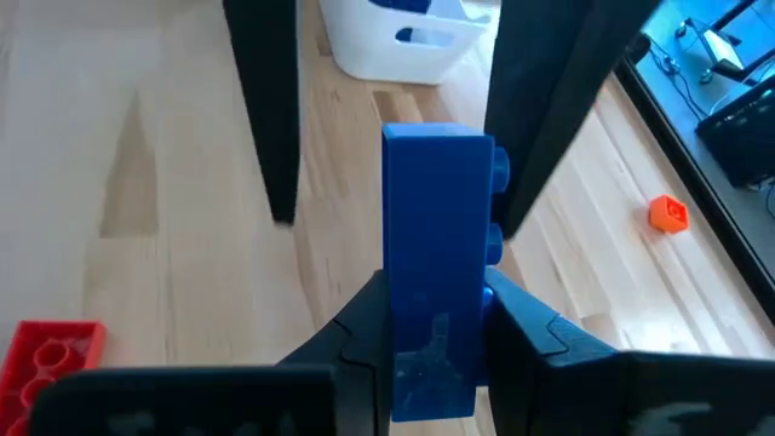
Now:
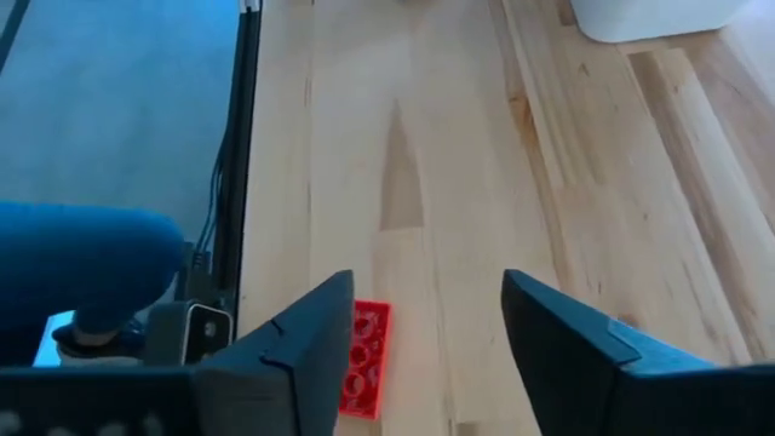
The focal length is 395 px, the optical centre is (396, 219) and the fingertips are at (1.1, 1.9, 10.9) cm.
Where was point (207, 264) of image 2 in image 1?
out of view
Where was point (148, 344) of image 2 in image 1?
out of view
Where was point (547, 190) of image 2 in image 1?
[298, 201]
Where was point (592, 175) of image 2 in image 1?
[338, 188]
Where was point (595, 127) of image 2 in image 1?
[343, 147]
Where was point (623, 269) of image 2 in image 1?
[360, 272]
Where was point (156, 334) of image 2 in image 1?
out of view
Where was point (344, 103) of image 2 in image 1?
[60, 89]
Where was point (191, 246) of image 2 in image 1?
out of view
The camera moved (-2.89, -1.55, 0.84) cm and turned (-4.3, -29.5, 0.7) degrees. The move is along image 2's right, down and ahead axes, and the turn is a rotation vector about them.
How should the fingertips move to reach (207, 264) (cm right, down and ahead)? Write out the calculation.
In image 1: out of view, so can't triangulate
Estimated depth ≈ 25.6 cm
Right of the camera = (x - centre x) × depth / focal length = (207 - 396) × 25.6 / 395 = -12.2 cm
Down from the camera = (y - centre y) × depth / focal length = (264 - 219) × 25.6 / 395 = 2.9 cm
Offset = (right, down, depth) - fingertips = (-12.2, 2.9, 25.6) - (1.1, 1.9, 10.9) = (-13.3, 1.0, 14.7) cm
Is that point where the fingertips would close? no
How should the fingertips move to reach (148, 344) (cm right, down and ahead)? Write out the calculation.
In image 1: out of view, so can't triangulate
Estimated depth ≈ 20.9 cm
Right of the camera ≈ -13.3 cm
Down from the camera ≈ 6.7 cm
Offset = (right, down, depth) - fingertips = (-13.3, 6.7, 20.9) - (1.1, 1.9, 10.9) = (-14.4, 4.8, 10.0) cm
Is that point where the fingertips would close? no
